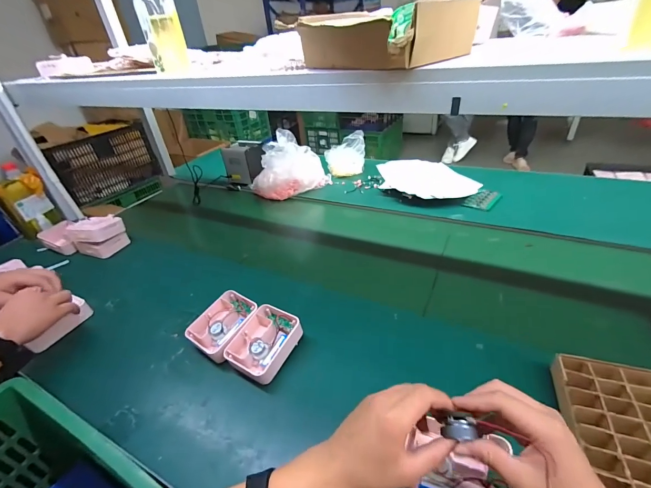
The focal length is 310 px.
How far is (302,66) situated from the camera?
537 millimetres

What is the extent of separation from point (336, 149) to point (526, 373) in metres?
0.979

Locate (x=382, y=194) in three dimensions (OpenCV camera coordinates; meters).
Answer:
(0.199, -0.172, 1.100)

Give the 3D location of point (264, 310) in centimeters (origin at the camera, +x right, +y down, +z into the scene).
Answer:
(-12.3, 13.5, 63.8)

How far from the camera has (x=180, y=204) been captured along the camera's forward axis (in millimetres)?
1547

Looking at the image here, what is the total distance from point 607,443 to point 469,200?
71.5 centimetres

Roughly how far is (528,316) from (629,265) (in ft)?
1.728

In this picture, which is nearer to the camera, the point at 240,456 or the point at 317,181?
the point at 240,456

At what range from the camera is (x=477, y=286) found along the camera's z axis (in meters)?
0.713

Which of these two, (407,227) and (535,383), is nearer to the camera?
(535,383)

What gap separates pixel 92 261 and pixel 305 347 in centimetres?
68.3

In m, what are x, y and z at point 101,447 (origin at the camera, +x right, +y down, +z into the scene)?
(-0.328, 0.298, 0.462)

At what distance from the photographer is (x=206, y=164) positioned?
1.704 m

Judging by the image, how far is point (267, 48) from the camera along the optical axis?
81.7 centimetres

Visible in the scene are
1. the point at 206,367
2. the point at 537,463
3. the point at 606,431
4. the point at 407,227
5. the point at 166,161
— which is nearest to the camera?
the point at 537,463

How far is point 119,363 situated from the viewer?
0.631 metres

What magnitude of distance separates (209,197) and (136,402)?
0.808m

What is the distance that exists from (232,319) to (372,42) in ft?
1.775

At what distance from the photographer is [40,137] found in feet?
7.022

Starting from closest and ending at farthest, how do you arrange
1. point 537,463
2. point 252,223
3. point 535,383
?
point 537,463
point 535,383
point 252,223

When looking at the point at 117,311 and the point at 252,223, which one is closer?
the point at 117,311

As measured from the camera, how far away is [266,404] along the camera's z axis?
1.755ft

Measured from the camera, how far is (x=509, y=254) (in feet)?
2.572
